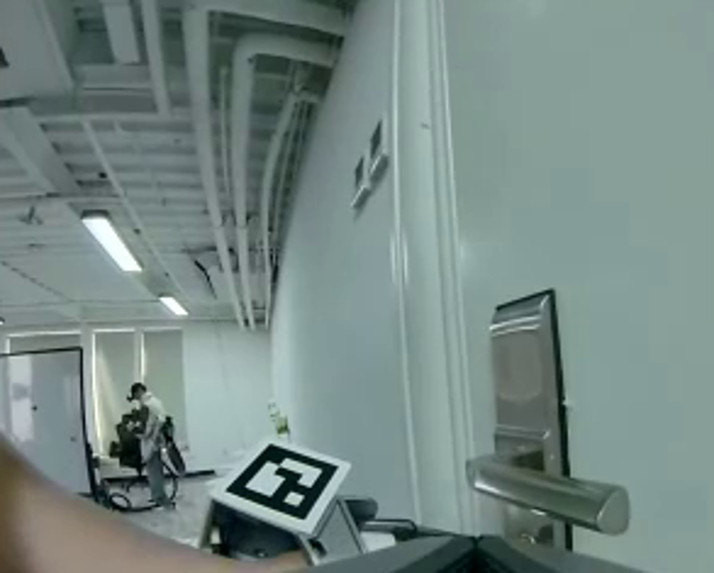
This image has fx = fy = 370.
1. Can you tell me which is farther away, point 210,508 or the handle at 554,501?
I think point 210,508.
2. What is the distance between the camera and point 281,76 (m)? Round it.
Roughly 1.47 m.
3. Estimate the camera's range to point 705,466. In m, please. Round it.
It's 0.11 m away.
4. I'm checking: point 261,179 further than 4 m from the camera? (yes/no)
no
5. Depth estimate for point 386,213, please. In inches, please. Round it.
I'd estimate 24 in.
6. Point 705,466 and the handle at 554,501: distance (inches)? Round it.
Roughly 3 in in a straight line.
